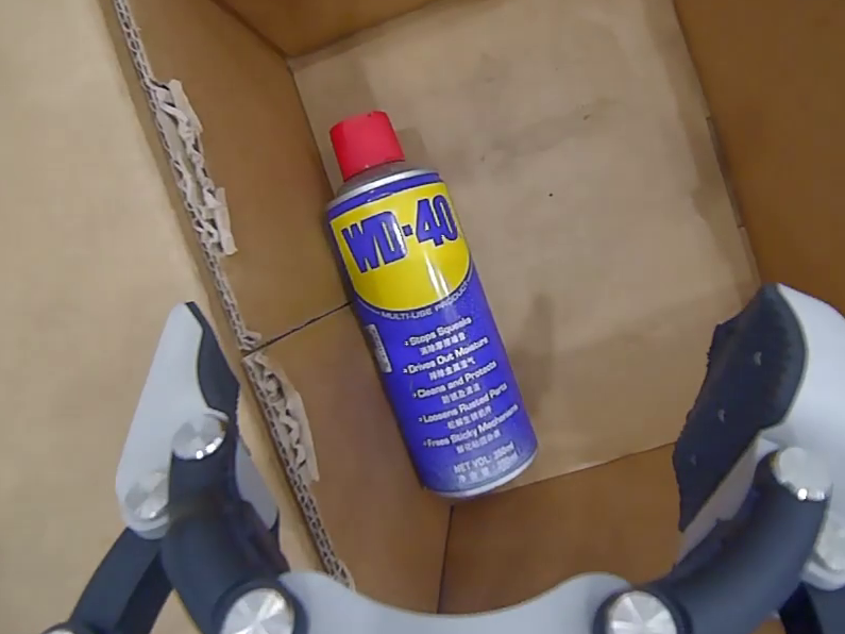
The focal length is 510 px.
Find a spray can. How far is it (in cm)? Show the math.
Position in the image: (426, 313)
Opposite edges: (353, 116), (487, 493)
Size in pixels = sqrt((487 - 353)^2 + (493 - 116)^2) = 400 px
Actual size ≈ 19.5 cm
Depth = focal length * actual size / size in pixels = 510 * 19.5 / 400 = 24.9 cm
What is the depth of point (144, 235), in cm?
14.8
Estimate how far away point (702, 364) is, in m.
0.295
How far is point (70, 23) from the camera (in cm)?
14.4
